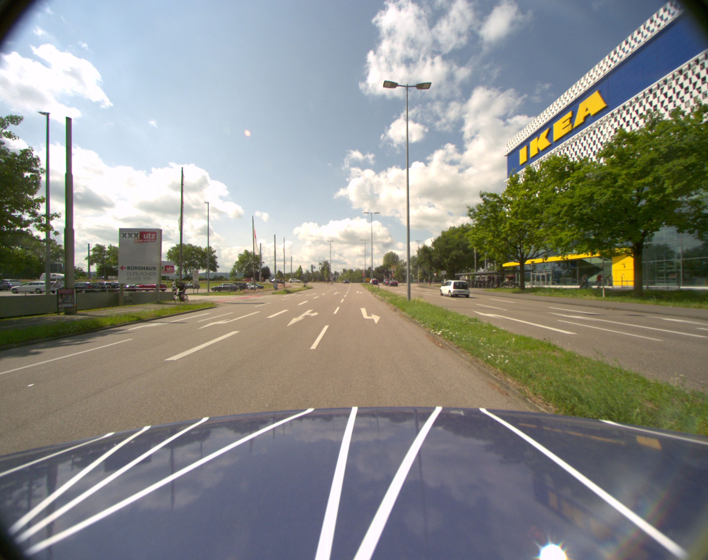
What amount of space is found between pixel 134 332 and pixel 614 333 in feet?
53.3

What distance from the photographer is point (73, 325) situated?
946cm

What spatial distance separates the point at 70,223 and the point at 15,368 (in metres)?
10.5

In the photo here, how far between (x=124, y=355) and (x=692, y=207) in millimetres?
35620

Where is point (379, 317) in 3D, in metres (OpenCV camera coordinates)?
(1.06, 1.50, 10.89)

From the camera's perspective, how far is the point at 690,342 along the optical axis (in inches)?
257

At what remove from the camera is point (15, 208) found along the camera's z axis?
403 inches

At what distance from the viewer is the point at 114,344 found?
24.6ft

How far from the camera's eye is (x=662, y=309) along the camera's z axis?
1338cm

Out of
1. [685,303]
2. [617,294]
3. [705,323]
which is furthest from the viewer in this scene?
[617,294]

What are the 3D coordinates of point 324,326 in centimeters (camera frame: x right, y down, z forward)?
(-114, 160, 903)

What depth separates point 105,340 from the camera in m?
8.15

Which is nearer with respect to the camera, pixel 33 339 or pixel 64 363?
pixel 64 363

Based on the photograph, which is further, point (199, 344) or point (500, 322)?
point (500, 322)

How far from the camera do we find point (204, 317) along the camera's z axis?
1271 centimetres

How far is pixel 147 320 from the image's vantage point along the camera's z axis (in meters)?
11.6

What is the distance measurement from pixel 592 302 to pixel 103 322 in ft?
90.8

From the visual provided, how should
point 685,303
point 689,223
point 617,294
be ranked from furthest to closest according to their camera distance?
point 617,294, point 689,223, point 685,303

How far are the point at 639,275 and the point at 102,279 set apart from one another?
359 ft

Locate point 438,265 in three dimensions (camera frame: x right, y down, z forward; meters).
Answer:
(17.05, -3.54, 50.76)

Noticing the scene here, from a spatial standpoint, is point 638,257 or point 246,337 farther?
point 638,257

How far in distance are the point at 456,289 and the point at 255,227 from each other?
30.2 metres

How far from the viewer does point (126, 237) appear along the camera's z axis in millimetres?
18707
